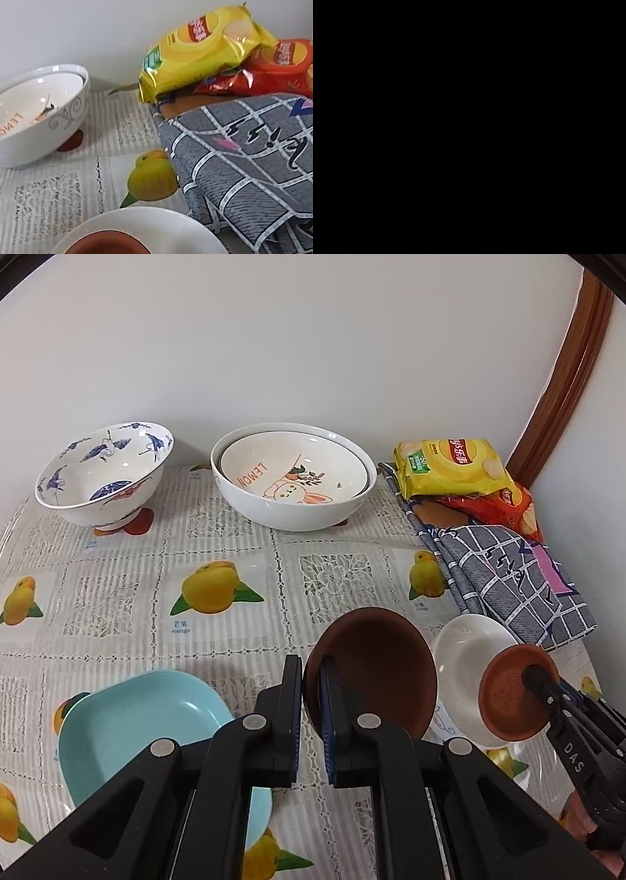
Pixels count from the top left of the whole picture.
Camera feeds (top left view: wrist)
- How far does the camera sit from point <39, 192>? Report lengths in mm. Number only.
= 302
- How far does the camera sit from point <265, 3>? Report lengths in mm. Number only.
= 475
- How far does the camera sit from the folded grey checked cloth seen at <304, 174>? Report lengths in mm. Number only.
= 239
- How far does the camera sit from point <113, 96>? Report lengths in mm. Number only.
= 463
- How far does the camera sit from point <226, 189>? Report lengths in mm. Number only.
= 199
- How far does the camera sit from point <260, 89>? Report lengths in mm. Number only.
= 366
